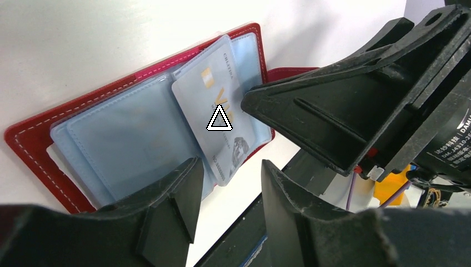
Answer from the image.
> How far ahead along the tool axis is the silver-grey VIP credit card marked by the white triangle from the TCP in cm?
Something like 3.2 centimetres.
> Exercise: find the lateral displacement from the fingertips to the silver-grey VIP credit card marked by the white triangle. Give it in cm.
0.9 centimetres left, roughly.
